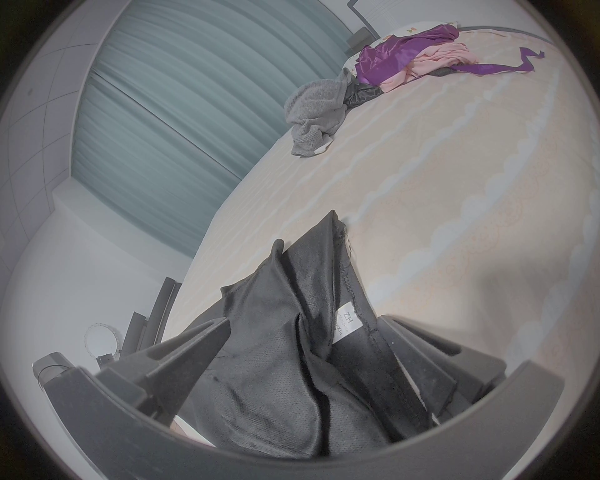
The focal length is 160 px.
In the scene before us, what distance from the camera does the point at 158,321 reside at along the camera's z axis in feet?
4.679

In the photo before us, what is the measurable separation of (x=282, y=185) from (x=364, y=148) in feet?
0.647

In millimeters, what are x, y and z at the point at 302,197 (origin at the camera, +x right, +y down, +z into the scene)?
(4, -67, 248)

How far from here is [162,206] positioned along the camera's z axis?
158.8 cm

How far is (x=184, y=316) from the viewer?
450 mm

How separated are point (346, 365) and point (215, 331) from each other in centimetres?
7.8

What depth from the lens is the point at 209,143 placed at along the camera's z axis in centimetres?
125.5

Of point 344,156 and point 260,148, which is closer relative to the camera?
point 344,156

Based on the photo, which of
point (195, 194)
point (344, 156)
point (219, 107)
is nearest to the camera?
point (344, 156)

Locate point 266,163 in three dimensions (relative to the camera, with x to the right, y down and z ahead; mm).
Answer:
(-160, -373, 737)

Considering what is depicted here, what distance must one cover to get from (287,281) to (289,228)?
9.7 centimetres

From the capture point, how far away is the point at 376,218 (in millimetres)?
129

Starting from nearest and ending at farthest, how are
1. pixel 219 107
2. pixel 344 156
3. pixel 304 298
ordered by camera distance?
pixel 304 298, pixel 344 156, pixel 219 107

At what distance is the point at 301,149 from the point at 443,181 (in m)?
0.289

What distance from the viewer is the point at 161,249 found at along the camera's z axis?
1968 mm

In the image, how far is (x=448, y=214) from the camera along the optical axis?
0.276 ft

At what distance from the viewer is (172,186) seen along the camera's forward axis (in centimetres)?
146.3

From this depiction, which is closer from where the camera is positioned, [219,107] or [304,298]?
[304,298]

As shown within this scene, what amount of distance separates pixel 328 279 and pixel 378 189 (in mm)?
97

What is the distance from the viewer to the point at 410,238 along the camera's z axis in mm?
99

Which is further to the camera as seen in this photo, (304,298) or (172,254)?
(172,254)

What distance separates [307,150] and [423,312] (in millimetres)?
329

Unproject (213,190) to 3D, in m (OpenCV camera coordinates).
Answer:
(-0.926, -0.539, 1.576)
